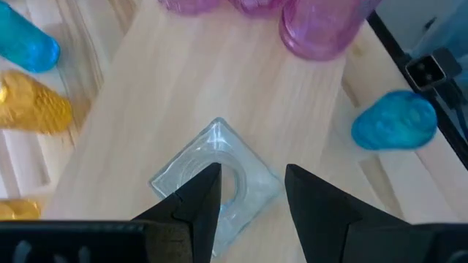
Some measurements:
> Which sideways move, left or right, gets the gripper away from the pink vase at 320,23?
left
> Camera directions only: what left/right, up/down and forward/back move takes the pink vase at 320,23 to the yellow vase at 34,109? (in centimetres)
left by 31 cm, down by 5 cm, forward by 12 cm
